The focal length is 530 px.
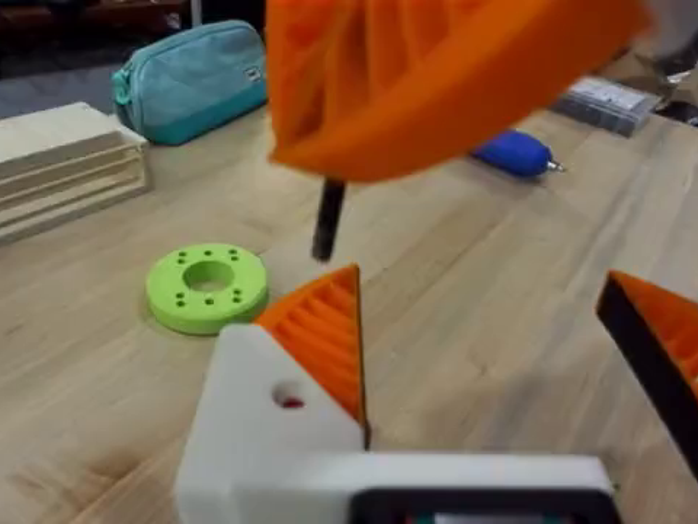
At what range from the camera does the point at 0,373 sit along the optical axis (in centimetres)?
33.6

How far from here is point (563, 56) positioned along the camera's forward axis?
69mm

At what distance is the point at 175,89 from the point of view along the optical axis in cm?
58.5

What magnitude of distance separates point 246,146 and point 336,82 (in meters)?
0.558

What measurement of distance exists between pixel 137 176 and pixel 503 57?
50.0 centimetres

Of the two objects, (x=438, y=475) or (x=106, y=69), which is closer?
(x=438, y=475)

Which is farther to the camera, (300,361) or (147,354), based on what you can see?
(147,354)

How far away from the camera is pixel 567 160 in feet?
2.235

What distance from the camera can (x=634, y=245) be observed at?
1.757ft

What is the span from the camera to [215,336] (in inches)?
14.84

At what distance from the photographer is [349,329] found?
0.165 meters

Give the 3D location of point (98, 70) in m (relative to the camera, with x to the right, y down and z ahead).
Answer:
(-0.678, -0.517, 1.454)

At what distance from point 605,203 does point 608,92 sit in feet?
1.008

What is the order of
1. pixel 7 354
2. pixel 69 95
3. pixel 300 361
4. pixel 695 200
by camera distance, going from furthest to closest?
1. pixel 69 95
2. pixel 695 200
3. pixel 7 354
4. pixel 300 361

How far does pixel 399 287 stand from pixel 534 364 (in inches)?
4.83

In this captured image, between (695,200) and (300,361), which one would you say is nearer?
(300,361)

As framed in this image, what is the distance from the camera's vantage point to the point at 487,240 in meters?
0.512

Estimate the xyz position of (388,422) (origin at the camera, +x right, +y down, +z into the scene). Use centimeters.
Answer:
(2.6, 10.2, 33.6)

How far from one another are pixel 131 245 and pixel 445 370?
279 millimetres

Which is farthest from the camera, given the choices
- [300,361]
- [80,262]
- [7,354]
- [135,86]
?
[135,86]

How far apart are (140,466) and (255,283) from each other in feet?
0.487

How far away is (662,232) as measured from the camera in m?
0.563

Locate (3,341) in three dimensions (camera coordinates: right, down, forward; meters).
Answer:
(-0.229, 0.053, 0.356)
